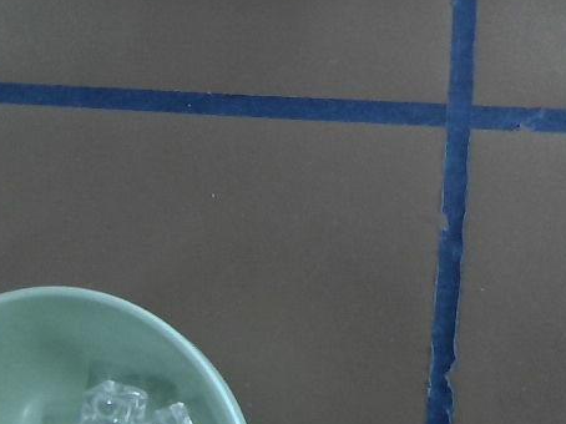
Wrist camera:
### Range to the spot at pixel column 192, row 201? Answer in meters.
0.245 m

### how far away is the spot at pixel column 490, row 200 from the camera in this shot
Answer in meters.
0.221 m

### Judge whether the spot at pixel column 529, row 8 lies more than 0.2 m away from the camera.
Yes

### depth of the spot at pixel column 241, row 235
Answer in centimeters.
23.8 cm

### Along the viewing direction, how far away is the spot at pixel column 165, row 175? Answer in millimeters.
250 mm

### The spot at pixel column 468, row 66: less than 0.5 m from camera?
Yes

